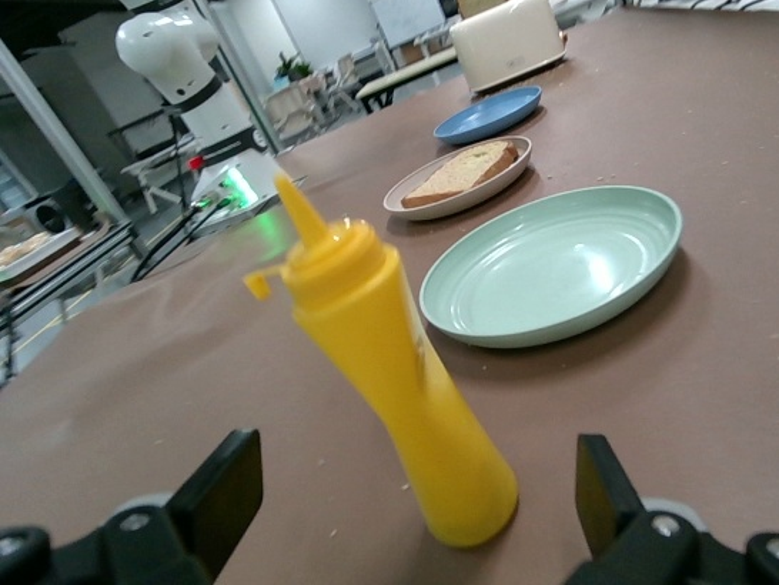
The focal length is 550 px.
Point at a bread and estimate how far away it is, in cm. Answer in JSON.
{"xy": [480, 163], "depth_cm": 69.4}
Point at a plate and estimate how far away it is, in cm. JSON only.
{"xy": [562, 263], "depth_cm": 42.6}
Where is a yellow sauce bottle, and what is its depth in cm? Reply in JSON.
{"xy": [344, 277], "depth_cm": 18.9}
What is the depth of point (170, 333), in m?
0.655
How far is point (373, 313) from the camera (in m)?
0.193
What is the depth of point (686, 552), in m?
0.097
